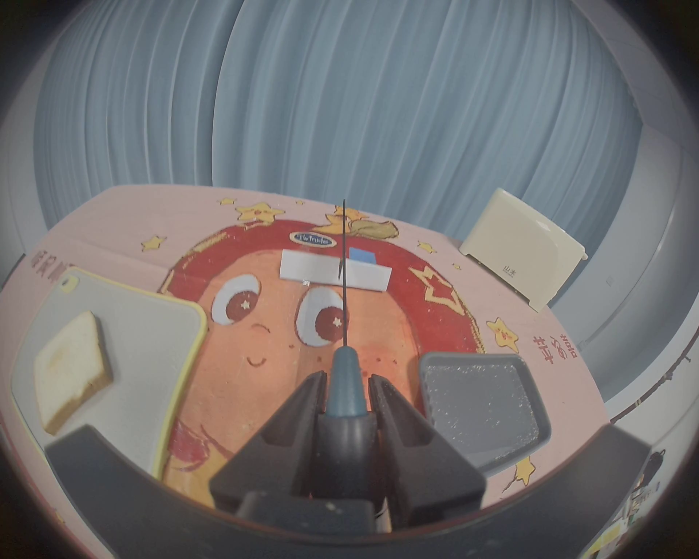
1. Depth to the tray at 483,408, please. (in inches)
4.9
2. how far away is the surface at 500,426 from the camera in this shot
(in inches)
4.4
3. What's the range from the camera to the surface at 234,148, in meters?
0.627
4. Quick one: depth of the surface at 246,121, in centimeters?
57.0
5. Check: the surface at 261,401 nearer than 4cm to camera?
no
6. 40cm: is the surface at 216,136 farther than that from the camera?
yes
